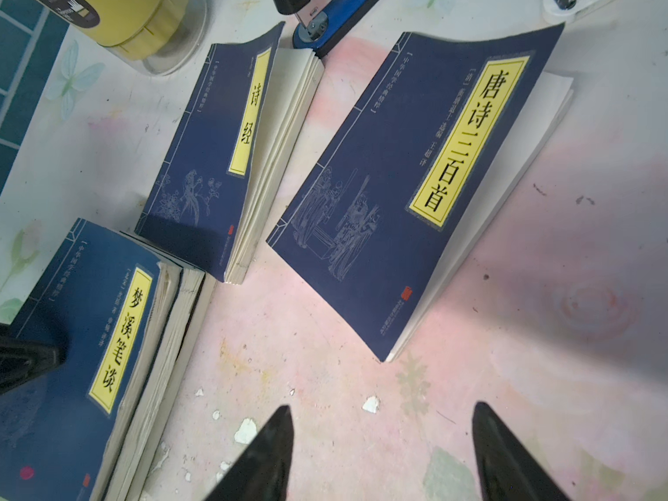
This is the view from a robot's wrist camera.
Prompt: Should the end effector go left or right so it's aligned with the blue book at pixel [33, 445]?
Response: Left

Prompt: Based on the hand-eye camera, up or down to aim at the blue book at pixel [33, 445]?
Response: Down

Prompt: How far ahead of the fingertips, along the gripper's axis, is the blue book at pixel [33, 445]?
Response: 0.067 meters

